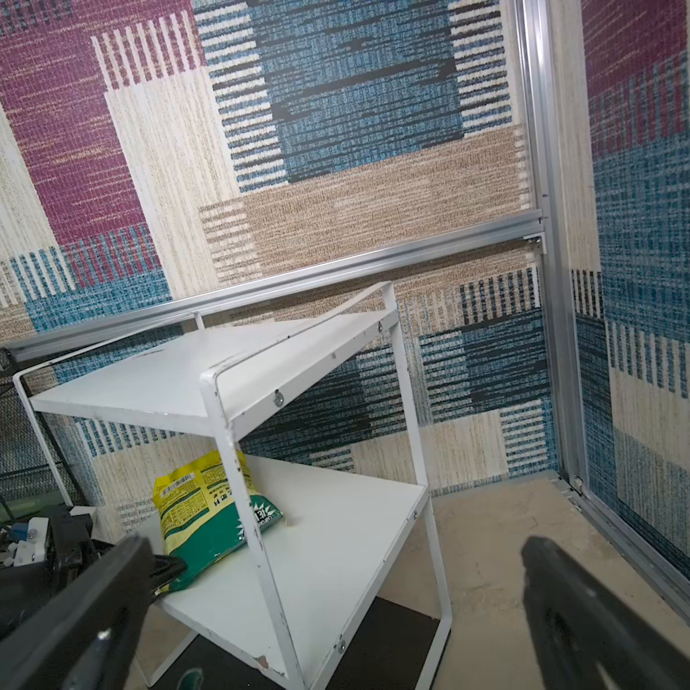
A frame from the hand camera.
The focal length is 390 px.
Is the bag located at x=199, y=516 right of the gripper or left of it?
I'm going with left.
